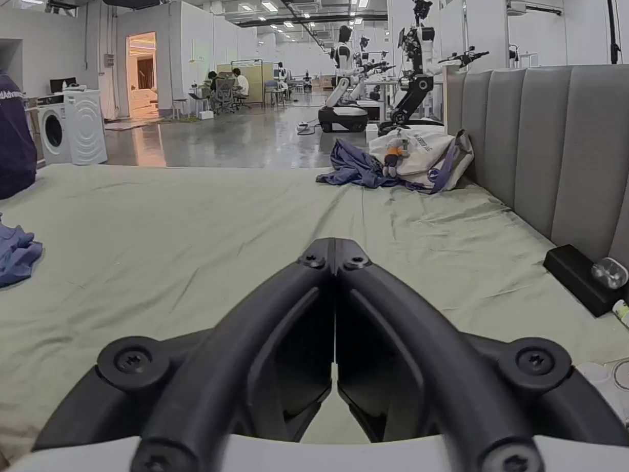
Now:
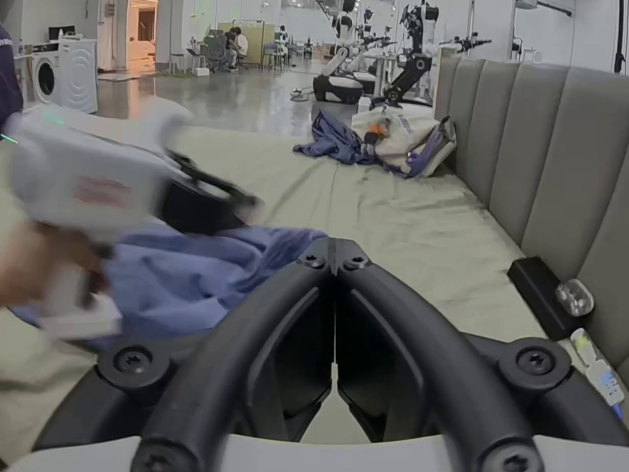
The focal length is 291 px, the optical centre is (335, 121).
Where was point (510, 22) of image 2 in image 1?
[505, 30]
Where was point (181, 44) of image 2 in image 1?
[182, 89]
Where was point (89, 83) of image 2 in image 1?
[96, 133]
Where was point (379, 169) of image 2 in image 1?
[403, 188]
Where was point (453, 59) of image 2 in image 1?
[459, 75]
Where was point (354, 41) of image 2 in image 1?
[354, 70]
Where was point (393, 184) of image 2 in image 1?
[420, 201]
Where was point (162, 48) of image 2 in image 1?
[164, 94]
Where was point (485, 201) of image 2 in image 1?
[510, 204]
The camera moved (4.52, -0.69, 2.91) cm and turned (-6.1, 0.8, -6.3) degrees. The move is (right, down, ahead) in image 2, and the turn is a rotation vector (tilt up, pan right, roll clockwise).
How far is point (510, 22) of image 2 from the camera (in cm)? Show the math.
Same point in image 1: (505, 30)
Lens distortion: too large to triangulate
Depth ≈ 213.7 cm
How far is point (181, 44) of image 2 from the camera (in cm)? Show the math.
Same point in image 1: (182, 89)
Lens distortion: too large to triangulate
Depth ≈ 637.1 cm
